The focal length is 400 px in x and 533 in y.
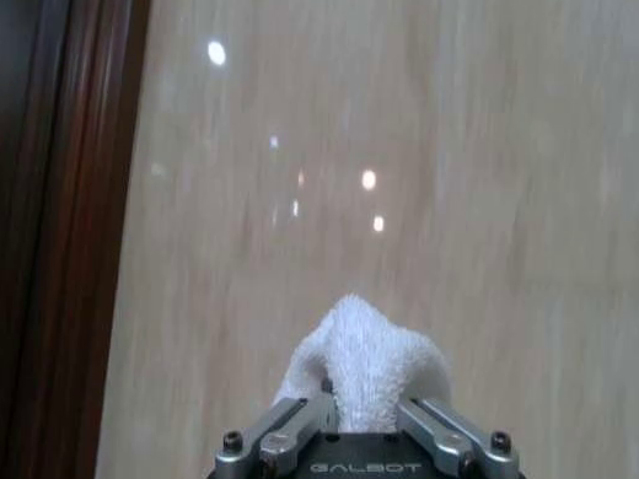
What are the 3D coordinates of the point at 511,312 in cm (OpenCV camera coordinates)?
(13.9, 3.9, 27.8)

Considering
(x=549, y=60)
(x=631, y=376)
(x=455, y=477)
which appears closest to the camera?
(x=455, y=477)

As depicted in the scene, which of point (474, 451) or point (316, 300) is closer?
point (474, 451)

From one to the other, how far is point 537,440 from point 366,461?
0.198 metres

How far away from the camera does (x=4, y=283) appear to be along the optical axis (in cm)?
35.3

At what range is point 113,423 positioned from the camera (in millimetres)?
314

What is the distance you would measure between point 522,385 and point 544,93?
0.541ft

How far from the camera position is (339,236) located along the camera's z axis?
0.307 meters

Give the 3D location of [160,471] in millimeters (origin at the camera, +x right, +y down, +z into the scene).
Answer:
(-122, 134, 301)

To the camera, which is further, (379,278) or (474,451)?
(379,278)

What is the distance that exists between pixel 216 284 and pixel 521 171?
244 mm

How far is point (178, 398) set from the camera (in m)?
0.308

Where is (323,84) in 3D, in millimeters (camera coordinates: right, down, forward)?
(4, -96, 329)

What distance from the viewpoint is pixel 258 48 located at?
13.55 inches

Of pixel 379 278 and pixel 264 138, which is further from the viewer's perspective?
pixel 264 138

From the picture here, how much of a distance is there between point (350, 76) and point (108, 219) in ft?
0.705

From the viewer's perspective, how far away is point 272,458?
121 millimetres

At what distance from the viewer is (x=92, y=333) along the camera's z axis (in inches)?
12.17

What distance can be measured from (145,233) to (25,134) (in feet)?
0.453

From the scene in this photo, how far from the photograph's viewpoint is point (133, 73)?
0.346 m

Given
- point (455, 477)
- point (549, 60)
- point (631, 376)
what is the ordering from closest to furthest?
point (455, 477) → point (631, 376) → point (549, 60)

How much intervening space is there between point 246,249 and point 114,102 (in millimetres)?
149

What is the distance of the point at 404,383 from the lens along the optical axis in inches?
6.44
